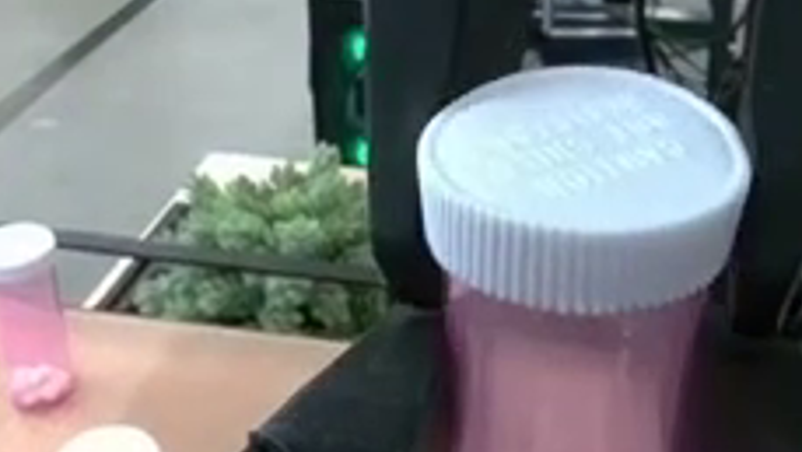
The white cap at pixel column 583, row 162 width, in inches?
1.0 in

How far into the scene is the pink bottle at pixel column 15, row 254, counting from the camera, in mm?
373 mm

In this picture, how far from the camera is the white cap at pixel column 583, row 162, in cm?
9.4 cm

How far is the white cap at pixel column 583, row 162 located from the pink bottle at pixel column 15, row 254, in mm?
323 mm

